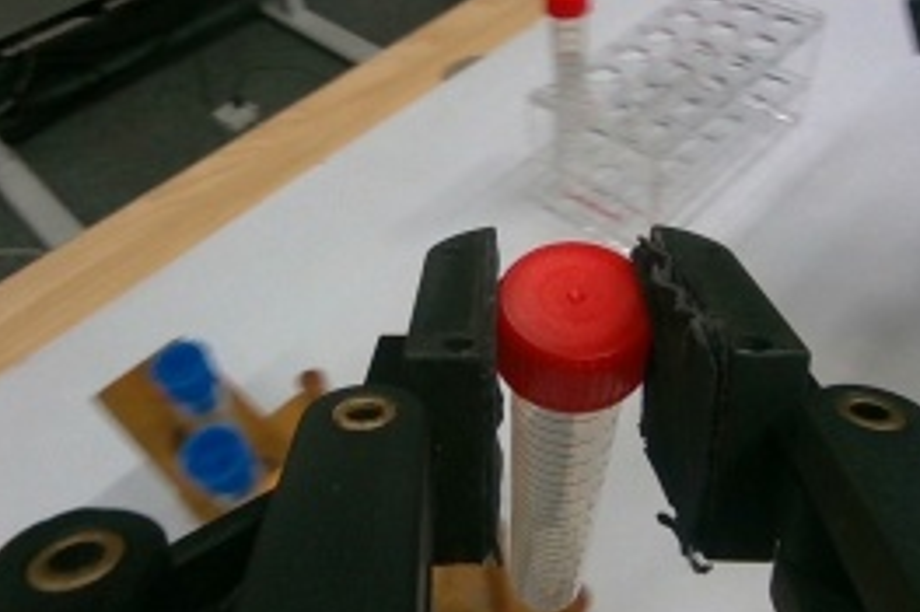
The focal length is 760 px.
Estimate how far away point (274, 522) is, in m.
0.06
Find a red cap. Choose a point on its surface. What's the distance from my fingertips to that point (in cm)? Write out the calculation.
Where the fingertips would meet: pixel (565, 320), depth ≈ 11.4 cm
Red cap: pixel (575, 316), depth ≈ 8.3 cm
Forward = object depth - fingertip depth = 8.3 - 11.4 = -3.1 cm
Right of the fingertips ≈ -0.1 cm
Down from the fingertips ≈ -0.2 cm
Straight-line distance = √(forward² + right² + down²) = √((-3.1)² + (-0.1)² + (-0.2)²) = 3.1 cm
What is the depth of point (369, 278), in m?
0.41
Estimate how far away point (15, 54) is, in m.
1.87
